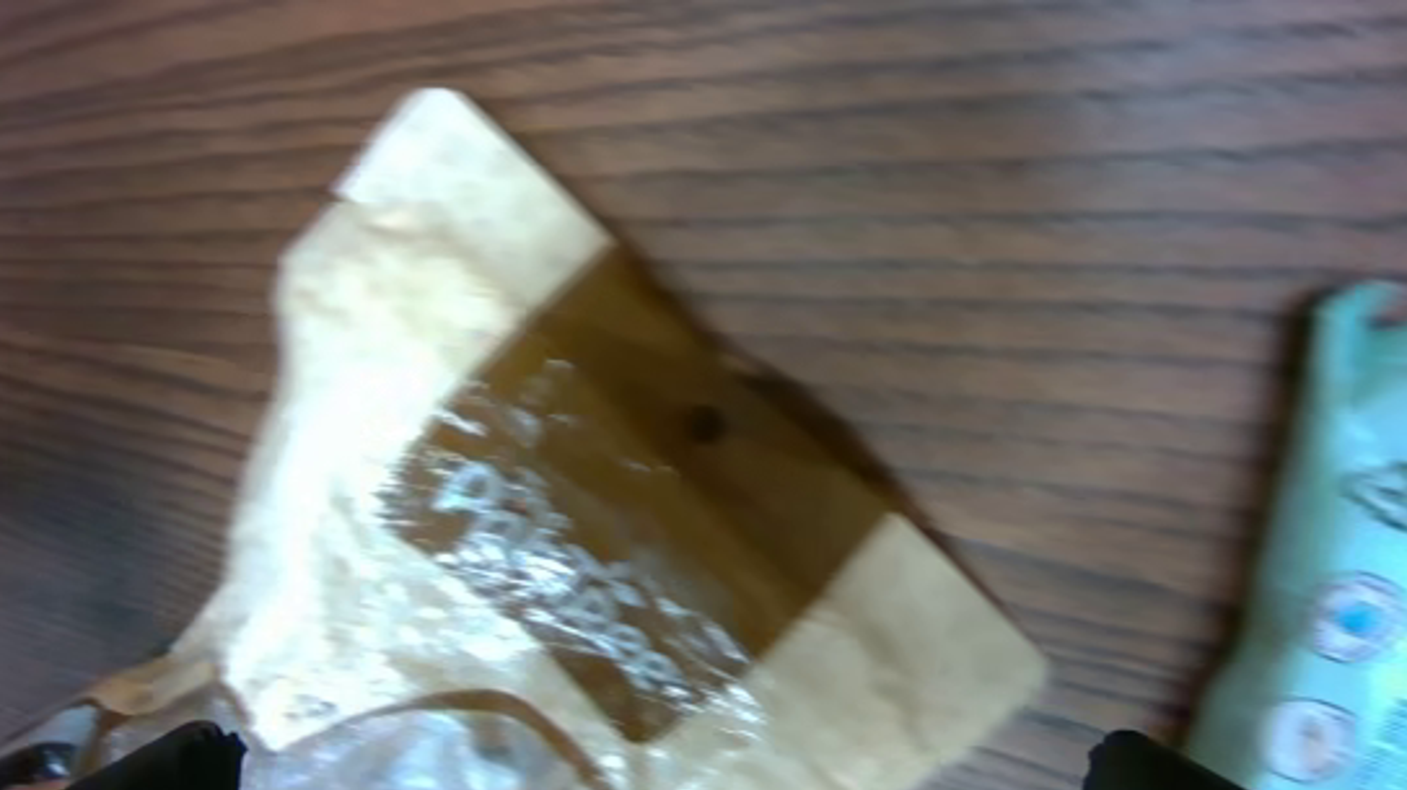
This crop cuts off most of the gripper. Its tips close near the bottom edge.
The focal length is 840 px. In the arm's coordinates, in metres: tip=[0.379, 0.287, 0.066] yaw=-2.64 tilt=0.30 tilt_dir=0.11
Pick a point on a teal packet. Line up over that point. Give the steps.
Teal packet: pixel (1361, 703)
Spot straight below the gripper: (782, 546)
Offset right in the image ≈ 0.085 m
Offset up in the image ≈ -0.005 m
Image right, in the arm's axes = (cos(yaw), sin(yaw)) = (cos(-2.64), sin(-2.64)) = (-0.877, -0.481)
Image up, in the arm's axes = (-sin(yaw), cos(yaw)) = (0.481, -0.877)
Move = offset right * image right + offset up * image up = 0.085 * (-0.877, -0.481) + (-0.005) * (0.481, -0.877) = (-0.077, -0.037) m
Goal = tip + move = (0.379, 0.287) + (-0.077, -0.037) = (0.302, 0.250) m
Distance to move = sqrt((-0.077)^2 + (-0.037)^2) = 0.085 m
Lined up already (within 0.02 m)? 0.085 >= 0.02, so no
